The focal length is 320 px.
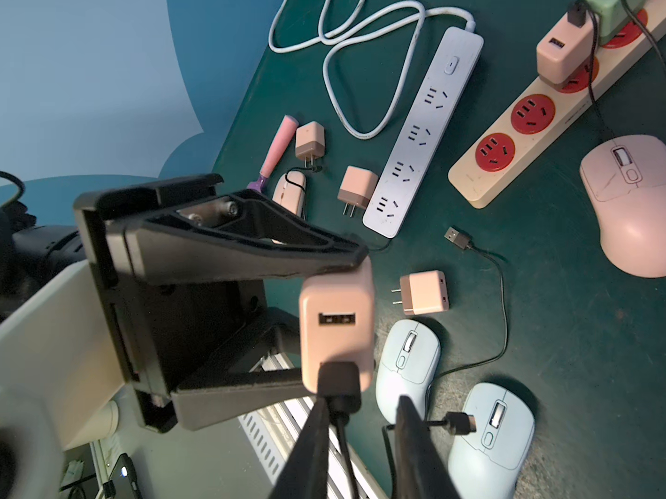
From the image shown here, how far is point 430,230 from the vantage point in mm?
363

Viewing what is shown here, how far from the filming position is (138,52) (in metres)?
0.56

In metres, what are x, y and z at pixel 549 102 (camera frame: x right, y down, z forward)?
(0.200, -0.126, 0.275)

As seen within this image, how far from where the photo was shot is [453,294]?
0.34 metres

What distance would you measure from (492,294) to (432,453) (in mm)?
286

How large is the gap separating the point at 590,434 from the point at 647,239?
0.16m

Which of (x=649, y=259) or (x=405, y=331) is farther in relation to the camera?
(x=405, y=331)

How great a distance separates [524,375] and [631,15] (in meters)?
0.29

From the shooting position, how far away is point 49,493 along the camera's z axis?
0.343 feet

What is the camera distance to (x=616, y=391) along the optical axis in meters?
0.25

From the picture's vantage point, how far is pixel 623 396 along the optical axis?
9.60 inches

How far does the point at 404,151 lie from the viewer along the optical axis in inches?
14.07

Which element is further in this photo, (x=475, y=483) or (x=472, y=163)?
(x=472, y=163)

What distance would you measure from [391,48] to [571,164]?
11.09 inches

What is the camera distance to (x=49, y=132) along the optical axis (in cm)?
56.5

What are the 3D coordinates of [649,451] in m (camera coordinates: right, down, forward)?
(0.246, 0.147, 0.231)

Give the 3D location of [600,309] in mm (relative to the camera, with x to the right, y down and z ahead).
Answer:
(234, 49, 259)

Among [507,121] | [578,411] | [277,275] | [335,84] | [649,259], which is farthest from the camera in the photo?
[335,84]

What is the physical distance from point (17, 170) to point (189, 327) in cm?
66.0

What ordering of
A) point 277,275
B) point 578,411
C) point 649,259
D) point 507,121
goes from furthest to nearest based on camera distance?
point 507,121, point 578,411, point 649,259, point 277,275

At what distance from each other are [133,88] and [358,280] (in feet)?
2.16

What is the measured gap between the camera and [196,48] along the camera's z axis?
23.56 inches
